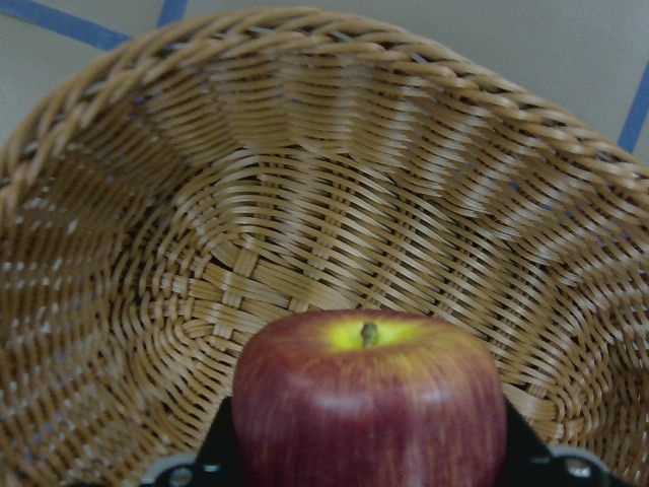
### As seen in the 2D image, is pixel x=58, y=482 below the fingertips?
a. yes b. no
a.

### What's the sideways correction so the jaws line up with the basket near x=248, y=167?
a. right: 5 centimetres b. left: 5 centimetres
b.

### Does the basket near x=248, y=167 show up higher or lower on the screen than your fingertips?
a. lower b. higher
b.

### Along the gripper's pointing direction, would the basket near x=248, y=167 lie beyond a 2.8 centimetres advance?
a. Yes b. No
a.

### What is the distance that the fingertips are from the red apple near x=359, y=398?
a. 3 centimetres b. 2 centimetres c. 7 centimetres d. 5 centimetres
d.

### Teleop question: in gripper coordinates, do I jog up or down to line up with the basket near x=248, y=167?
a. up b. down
a.

